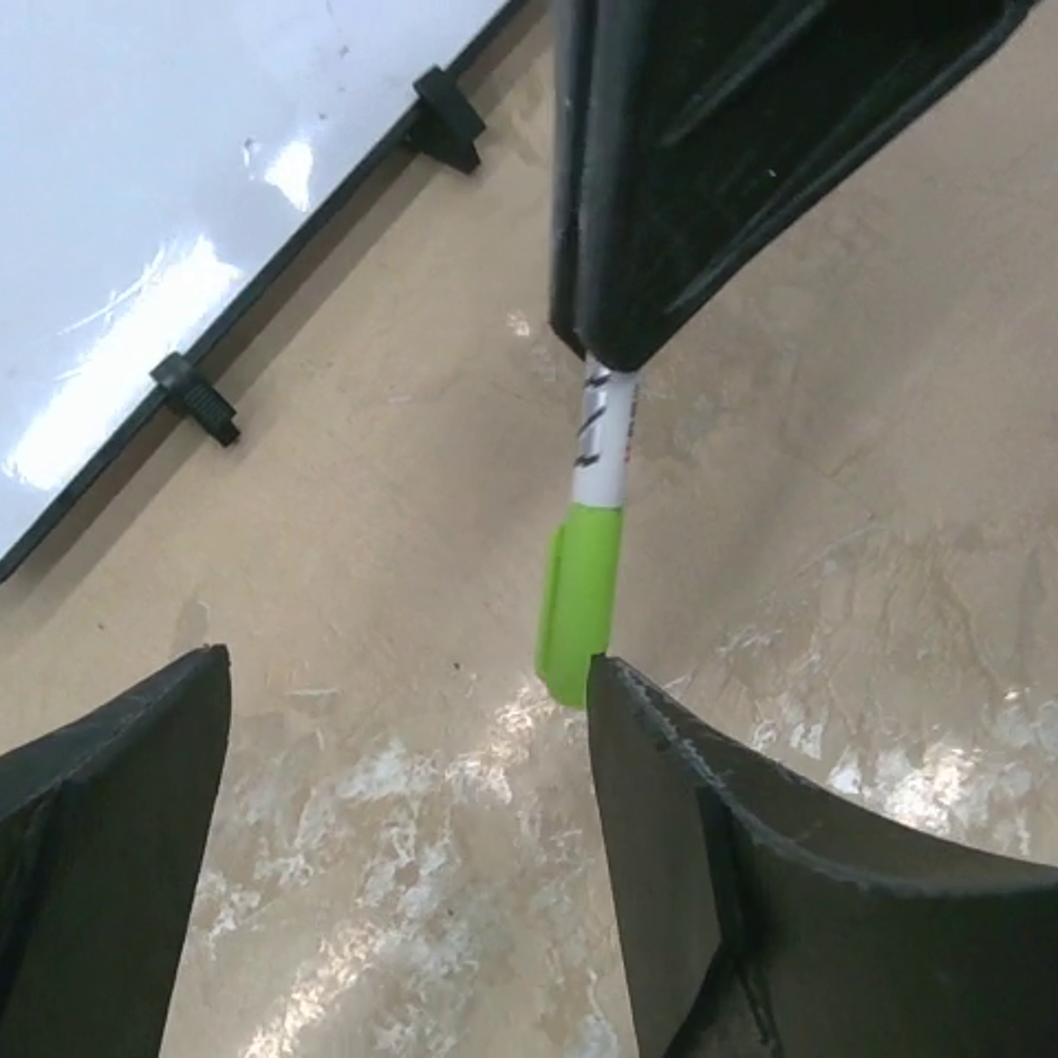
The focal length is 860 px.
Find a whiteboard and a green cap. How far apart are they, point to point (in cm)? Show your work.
Whiteboard: at (3, 203), depth ≈ 29.6 cm
Green cap: at (580, 589), depth ≈ 16.8 cm
Gap across the image ≈ 22.1 cm
Depth gap = 29.6 - 16.8 = 12.8 cm
Straight-line distance = √(gap across the image² + depth gap²) = √(22.1² + 12.8²) = 25.5 cm
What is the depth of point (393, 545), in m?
0.311
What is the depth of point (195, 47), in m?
0.312
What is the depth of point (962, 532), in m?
0.279
